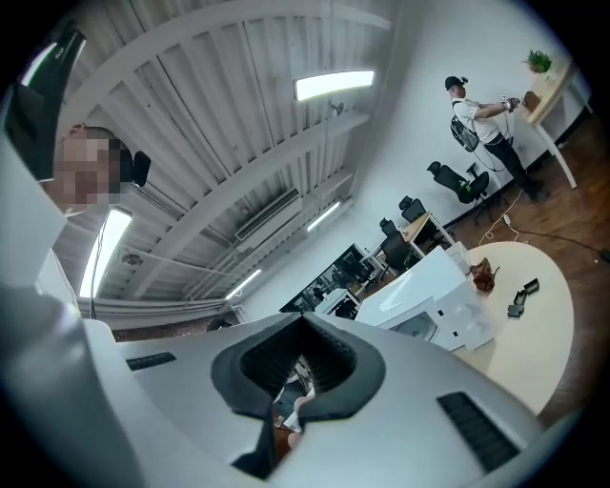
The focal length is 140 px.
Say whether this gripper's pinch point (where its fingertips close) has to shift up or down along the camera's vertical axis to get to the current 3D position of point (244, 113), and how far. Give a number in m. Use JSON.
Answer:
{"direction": "up", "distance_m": 1.490}

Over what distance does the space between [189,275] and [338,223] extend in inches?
168.09

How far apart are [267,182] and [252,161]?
0.577 m

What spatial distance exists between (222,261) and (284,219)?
1.581 metres

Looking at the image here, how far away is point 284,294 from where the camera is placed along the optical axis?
400.1 cm

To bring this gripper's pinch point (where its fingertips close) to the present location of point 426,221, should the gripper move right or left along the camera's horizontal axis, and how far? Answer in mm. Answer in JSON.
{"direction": "right", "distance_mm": 2182}

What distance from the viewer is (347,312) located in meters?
2.860

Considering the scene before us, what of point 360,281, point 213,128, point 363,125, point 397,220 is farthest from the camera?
point 360,281

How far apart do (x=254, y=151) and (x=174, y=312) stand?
3.349 m

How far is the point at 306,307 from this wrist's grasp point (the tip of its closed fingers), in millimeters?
4392

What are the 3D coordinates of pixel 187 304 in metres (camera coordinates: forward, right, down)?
(2.496, -2.502, 1.360)

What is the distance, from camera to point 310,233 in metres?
4.460

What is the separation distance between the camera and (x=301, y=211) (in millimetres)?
3481

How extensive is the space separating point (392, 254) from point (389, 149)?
215.6 cm

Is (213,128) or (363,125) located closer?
(213,128)

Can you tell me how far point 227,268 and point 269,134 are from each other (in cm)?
273.2

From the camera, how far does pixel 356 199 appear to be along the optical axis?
171.43 inches

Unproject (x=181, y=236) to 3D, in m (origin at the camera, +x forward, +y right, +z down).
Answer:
(1.557, -1.576, -0.070)

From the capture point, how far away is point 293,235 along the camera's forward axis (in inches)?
174.36

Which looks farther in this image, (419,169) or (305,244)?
(305,244)

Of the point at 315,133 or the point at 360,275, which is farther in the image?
the point at 360,275

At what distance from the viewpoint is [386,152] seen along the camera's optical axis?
2.466 m

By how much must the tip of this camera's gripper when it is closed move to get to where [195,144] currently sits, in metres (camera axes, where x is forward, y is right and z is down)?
(1.032, -1.118, -1.090)

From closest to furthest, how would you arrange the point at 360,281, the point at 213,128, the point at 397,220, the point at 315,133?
1. the point at 213,128
2. the point at 315,133
3. the point at 397,220
4. the point at 360,281

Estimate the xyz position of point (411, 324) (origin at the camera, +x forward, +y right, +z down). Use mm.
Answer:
(506, 494, 373)

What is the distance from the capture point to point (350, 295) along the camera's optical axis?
8.497 ft

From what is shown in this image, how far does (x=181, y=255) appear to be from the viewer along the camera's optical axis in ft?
6.677
